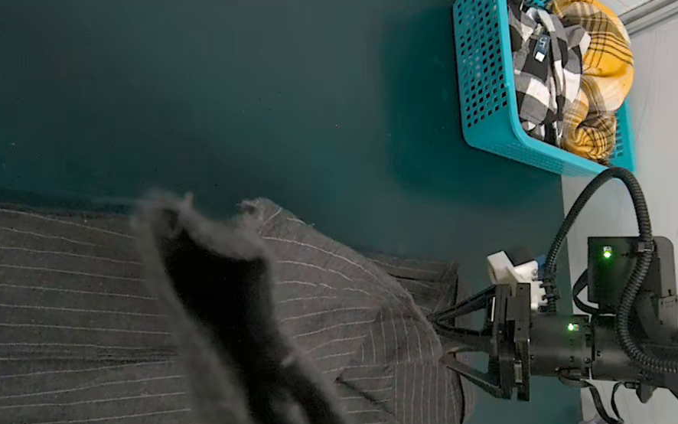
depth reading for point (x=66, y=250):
0.369 meters
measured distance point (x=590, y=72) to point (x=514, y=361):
0.457 meters
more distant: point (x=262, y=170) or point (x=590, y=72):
point (x=590, y=72)
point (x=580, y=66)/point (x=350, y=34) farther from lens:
point (x=580, y=66)
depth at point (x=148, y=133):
0.421 meters
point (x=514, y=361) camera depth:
0.424 meters
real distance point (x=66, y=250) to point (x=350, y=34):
0.348 meters
